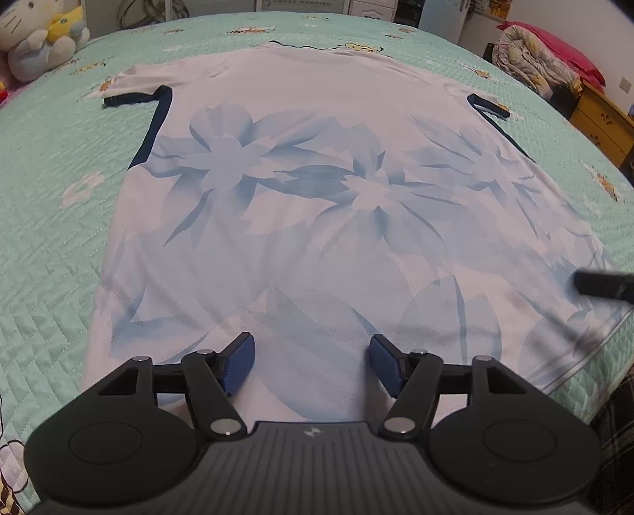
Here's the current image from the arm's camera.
As the crow flies, the surface at <188, 230> to the surface at <513, 203> is 30.5 centimeters.
Checking the surface at <507, 157> against the surface at <556, 341>, the farther from the camera turns out to be the surface at <507, 157>.
In camera coordinates, the surface at <333, 220> has a depth of 20.6 centimeters.
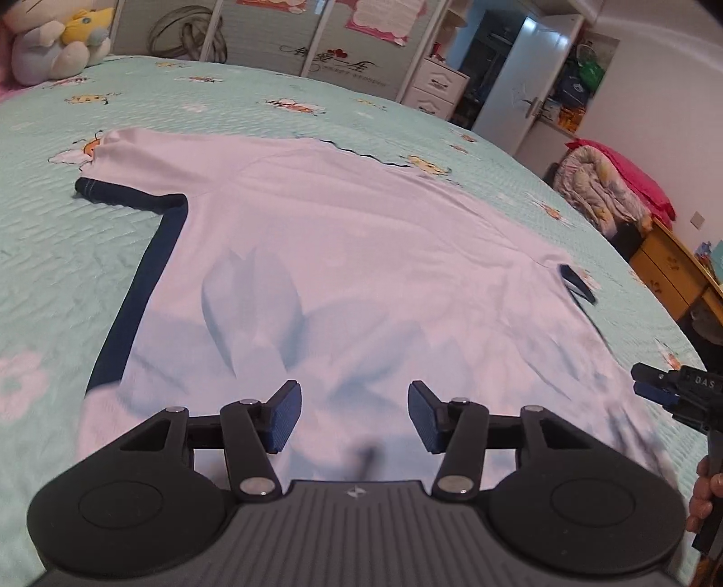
As the crow flies, the surface at <518, 438> to the surface at <617, 130> is 278.6 centimeters.
Checking the surface at <532, 48> against the surface at <617, 130>, the farther from the camera turns out to be the surface at <532, 48>.
In camera coordinates, the surface at <146, 435> has a depth of 7.6 centimeters.
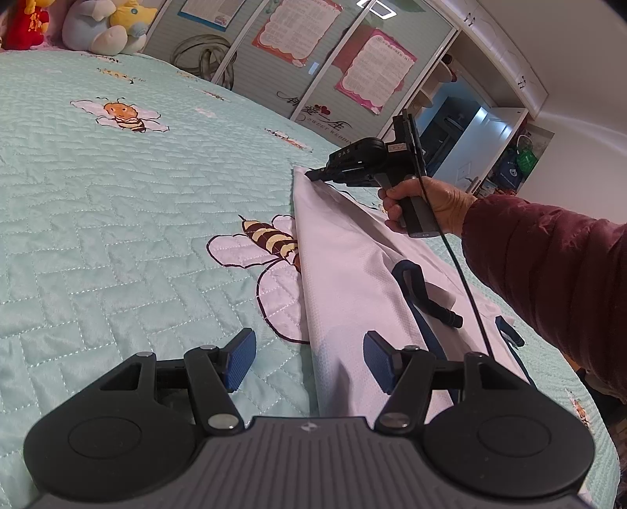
As the crow flies, the surface at <335, 246> to the surface at <237, 145> is 26.5 centimeters.
Checking the surface at <237, 145> against the surface at <205, 211>, the farther from the camera turns out to be the surface at <237, 145>.
In camera coordinates, the surface at <335, 246> has a depth of 28.4 centimeters.
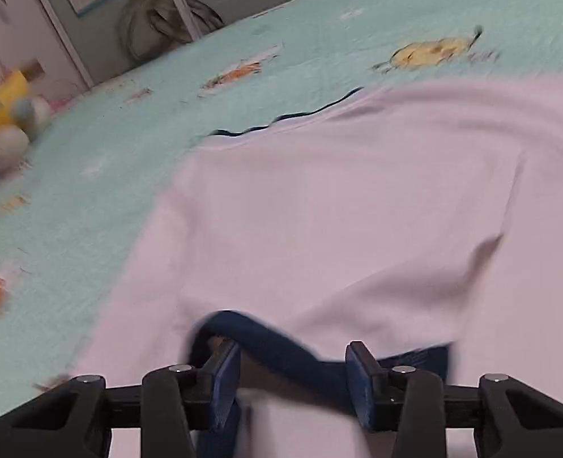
As the crow flies, the surface at <408, 426> to the surface at <37, 185> is 79.5 centimeters.
Checking the surface at <456, 264> against the surface at <165, 37>, the farther from the camera turns out to be the surface at <165, 37>.
In camera coordinates, the surface at <54, 427> has a depth of 6.8 centimeters.
